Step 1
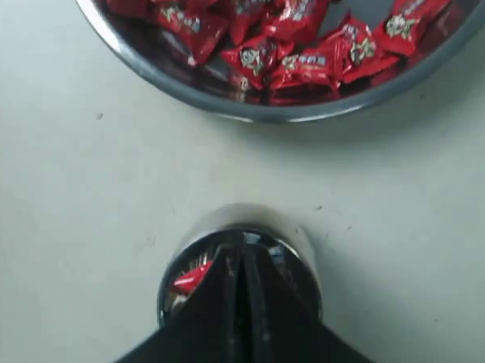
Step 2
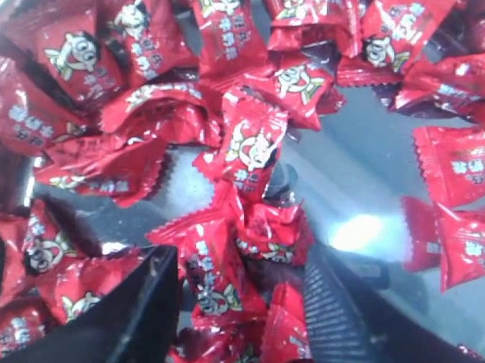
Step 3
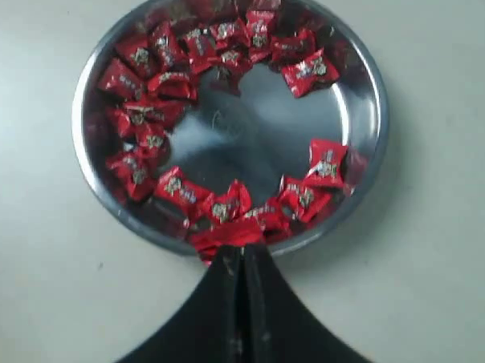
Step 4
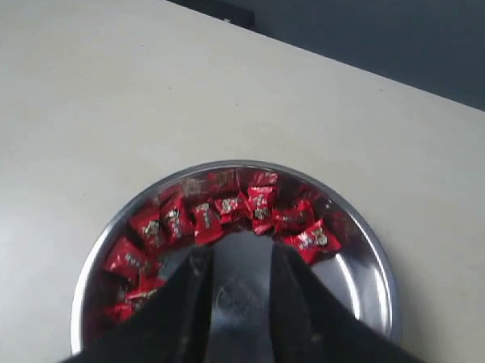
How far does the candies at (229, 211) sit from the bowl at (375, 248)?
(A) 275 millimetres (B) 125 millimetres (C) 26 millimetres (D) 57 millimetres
(B) 125 millimetres
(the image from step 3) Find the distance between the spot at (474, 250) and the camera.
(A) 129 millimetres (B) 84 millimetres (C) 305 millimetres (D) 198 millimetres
(C) 305 millimetres
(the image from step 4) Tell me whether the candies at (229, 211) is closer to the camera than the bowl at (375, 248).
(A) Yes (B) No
(B) No
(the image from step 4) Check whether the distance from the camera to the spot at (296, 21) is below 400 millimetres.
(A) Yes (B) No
(B) No
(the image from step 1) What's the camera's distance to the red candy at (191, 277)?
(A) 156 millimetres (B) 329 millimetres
(A) 156 millimetres
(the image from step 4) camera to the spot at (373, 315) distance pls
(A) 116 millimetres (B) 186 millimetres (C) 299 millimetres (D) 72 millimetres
(C) 299 millimetres
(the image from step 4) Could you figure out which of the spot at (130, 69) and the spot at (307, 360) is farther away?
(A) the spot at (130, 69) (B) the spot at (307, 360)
(A) the spot at (130, 69)
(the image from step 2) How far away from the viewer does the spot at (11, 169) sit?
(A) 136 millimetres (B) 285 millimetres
(A) 136 millimetres
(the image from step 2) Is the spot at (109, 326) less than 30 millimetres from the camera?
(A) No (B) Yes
(A) No
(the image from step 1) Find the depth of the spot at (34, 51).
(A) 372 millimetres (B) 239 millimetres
(B) 239 millimetres
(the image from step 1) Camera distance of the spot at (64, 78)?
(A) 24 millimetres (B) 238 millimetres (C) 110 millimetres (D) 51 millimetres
(B) 238 millimetres
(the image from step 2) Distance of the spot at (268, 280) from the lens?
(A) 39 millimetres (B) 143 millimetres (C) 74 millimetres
(B) 143 millimetres
